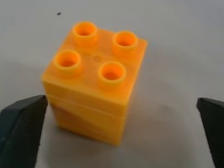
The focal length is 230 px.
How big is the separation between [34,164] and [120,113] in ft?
0.120

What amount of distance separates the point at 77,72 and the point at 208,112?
0.055 m

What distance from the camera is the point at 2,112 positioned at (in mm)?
73

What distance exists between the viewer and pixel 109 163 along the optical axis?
0.099 metres

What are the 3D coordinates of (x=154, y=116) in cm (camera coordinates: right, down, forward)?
(2.1, 1.6, 11.1)

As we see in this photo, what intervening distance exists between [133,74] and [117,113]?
16 millimetres

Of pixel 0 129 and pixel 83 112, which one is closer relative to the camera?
pixel 0 129

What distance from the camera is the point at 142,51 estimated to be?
0.095m

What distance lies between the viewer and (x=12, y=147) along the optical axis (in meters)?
0.063

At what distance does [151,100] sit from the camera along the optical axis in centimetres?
11.6

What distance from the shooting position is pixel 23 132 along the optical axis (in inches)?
2.80

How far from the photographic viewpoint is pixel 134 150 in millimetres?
102

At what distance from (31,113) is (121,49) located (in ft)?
0.136

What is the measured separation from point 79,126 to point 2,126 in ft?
0.134

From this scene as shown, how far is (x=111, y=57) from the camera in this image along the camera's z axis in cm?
9.3

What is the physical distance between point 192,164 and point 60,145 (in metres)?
0.059

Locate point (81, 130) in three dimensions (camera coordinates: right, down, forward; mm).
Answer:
(-14, 21, 104)

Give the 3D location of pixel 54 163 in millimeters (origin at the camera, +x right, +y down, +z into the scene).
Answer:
(-25, 35, 98)

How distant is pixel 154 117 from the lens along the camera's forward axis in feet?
0.362
